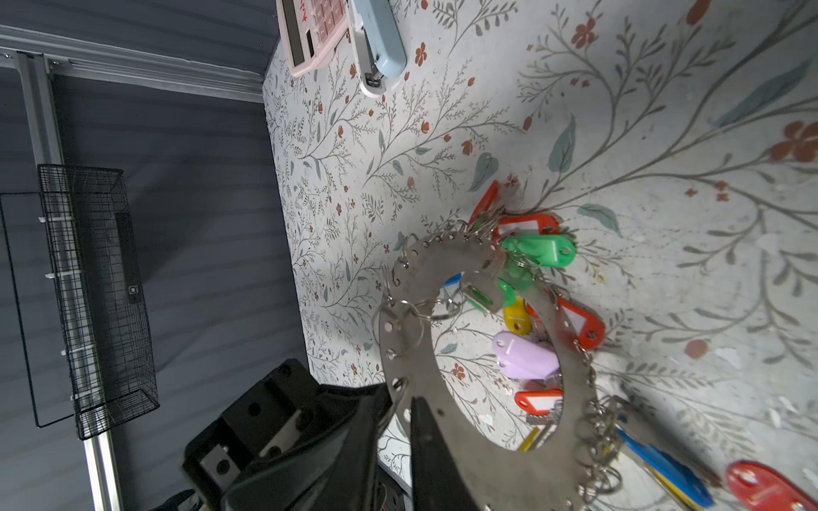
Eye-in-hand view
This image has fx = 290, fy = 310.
Lining up the fingers on the stapler at pixel [373, 27] means moving them 16 mm left and 141 mm up.
The left/right gap between the gripper fingers and the pink calculator at pixel [313, 22] measures 99 mm left.
The remaining forward travel before the fingers are even with the stapler at pixel [373, 27] is 270 mm.
